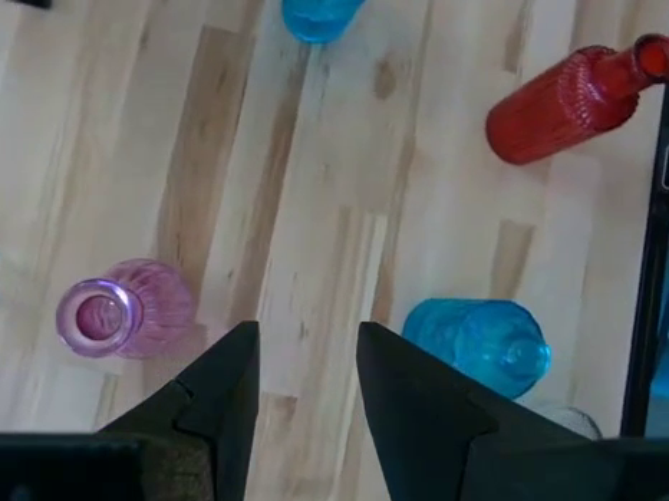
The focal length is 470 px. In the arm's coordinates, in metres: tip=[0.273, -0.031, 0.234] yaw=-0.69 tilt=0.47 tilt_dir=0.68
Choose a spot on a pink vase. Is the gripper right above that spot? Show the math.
Pink vase: at (105, 312)
Going straight down, the gripper lands at: (255, 324)
Gap right in the picture ≈ -0.073 m
Gap up in the picture ≈ 0.008 m
Picture right, in the arm's axes = (cos(yaw), sin(yaw)) = (cos(-0.69), sin(-0.69)) = (0.771, -0.637)
Picture up, in the arm's axes = (-sin(yaw), cos(yaw)) = (0.637, 0.771)
Move = gap right × picture right + gap up × picture up = -0.073 × (0.771, -0.637) + 0.008 × (0.637, 0.771) = (-0.051, 0.053) m
New position = tip + move = (0.273, -0.031) + (-0.051, 0.053) = (0.222, 0.022) m
Length of the move = √((-0.051)² + 0.053²) = 0.074 m
Lined up (within 0.02 m)? 0.074 ≥ 0.02, so no
